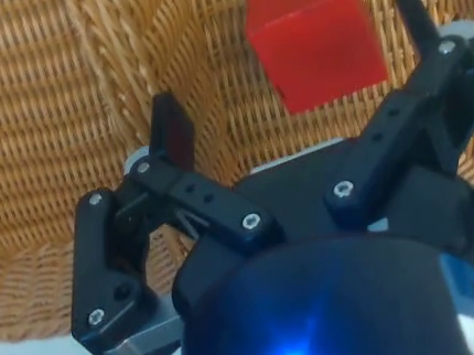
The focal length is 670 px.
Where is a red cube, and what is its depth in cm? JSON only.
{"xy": [311, 34], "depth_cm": 29.9}
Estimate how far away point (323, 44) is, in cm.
30.1
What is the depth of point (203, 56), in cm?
36.5
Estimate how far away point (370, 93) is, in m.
0.374
